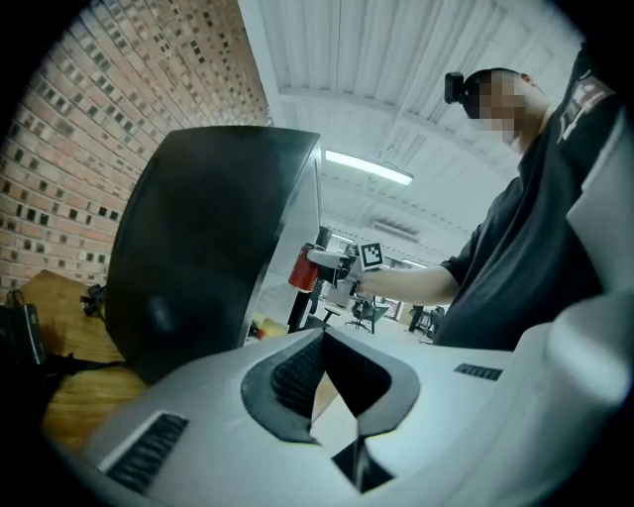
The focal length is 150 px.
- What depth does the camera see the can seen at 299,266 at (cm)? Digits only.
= 38.1
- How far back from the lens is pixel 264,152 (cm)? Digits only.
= 18.5
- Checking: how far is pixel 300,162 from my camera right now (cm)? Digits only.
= 17.9
